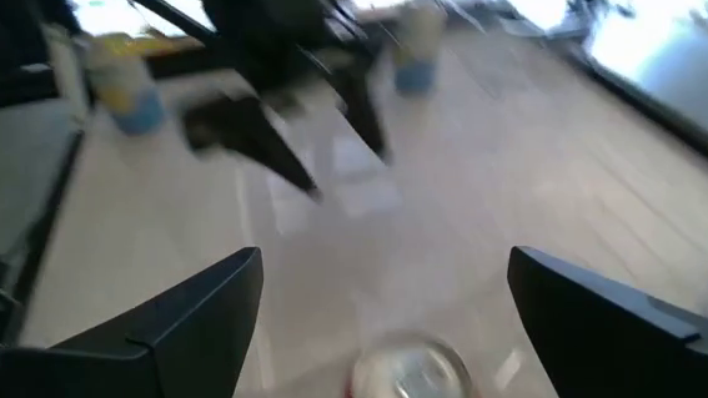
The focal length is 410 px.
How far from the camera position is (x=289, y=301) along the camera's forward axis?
362mm

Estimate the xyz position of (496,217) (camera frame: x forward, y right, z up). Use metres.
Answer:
(0.420, 0.147, -0.019)

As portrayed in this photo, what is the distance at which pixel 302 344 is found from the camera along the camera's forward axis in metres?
0.33

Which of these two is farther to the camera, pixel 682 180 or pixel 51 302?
pixel 682 180

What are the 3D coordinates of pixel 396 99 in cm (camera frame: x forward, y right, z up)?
(58.7, 6.2, 14.5)

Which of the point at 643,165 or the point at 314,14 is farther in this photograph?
the point at 643,165

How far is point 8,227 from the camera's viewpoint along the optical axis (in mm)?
442

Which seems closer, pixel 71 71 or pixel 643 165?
pixel 643 165

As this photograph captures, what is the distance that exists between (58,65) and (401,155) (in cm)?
51.3

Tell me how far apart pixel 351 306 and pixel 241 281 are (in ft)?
0.91

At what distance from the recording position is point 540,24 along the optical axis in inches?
28.29

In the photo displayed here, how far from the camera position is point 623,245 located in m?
0.39

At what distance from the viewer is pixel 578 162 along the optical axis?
1.552ft

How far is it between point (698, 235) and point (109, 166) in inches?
25.88

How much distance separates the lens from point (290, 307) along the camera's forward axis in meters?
0.36

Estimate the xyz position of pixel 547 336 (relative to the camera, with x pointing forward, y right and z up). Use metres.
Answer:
(0.089, 0.043, -0.030)

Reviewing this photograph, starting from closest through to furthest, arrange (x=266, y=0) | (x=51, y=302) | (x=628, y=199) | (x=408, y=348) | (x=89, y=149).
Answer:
(x=408, y=348), (x=266, y=0), (x=51, y=302), (x=628, y=199), (x=89, y=149)

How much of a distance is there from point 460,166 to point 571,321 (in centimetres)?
41.0

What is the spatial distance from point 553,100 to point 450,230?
11.67 inches

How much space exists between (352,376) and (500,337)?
186 millimetres

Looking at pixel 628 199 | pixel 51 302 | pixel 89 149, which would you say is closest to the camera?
pixel 51 302

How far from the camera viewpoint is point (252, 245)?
1.343 ft

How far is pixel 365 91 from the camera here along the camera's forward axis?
0.33m
